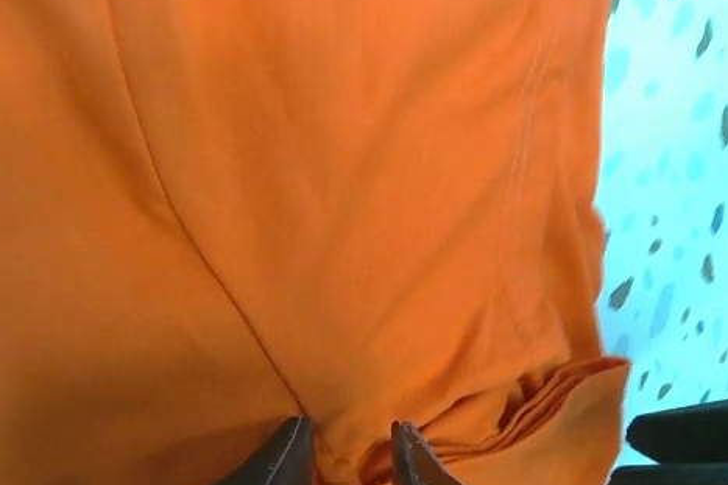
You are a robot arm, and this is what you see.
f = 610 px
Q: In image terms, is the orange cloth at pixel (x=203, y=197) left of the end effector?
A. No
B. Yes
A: B. Yes
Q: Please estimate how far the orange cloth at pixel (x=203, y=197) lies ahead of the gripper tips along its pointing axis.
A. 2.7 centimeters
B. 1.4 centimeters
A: A. 2.7 centimeters
